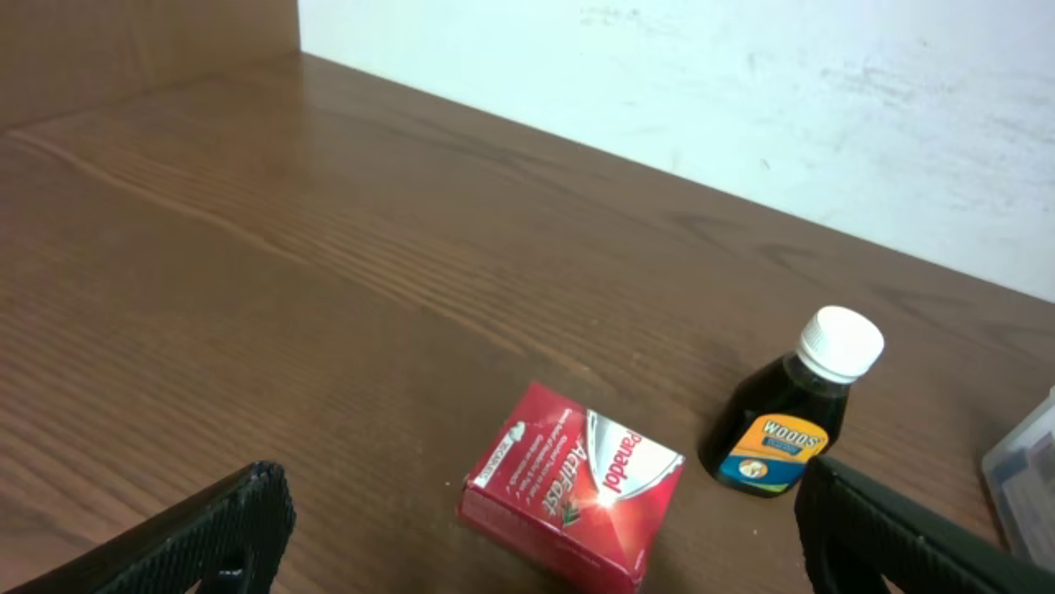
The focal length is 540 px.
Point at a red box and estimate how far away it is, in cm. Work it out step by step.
Pixel: (569, 484)
Opposite edges: (490, 450), (653, 533)
Apparent size = √((653 − 490)² + (533 − 450)²) = 183 px
Real size ≈ 8.0 cm
Distance from the camera = focal length × real size / apparent size = 540 × 8.0 / 183 = 23.6 cm
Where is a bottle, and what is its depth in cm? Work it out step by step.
Pixel: (778, 426)
Opposite edges: (762, 369), (834, 441)
Apparent size = √((834 − 762)² + (441 − 369)²) = 102 px
Real size ≈ 4.8 cm
Distance from the camera = focal length × real size / apparent size = 540 × 4.8 / 102 = 25.4 cm
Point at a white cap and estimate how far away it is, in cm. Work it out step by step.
Pixel: (841, 344)
Opposite edges: (819, 375), (859, 315)
Apparent size = √((859 − 819)² + (375 − 315)²) = 72 px
Real size ≈ 3.3 cm
Distance from the camera = focal length × real size / apparent size = 540 × 3.3 / 72 = 24.8 cm
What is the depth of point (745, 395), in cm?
27.1
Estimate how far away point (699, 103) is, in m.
0.555
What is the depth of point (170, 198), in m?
0.402
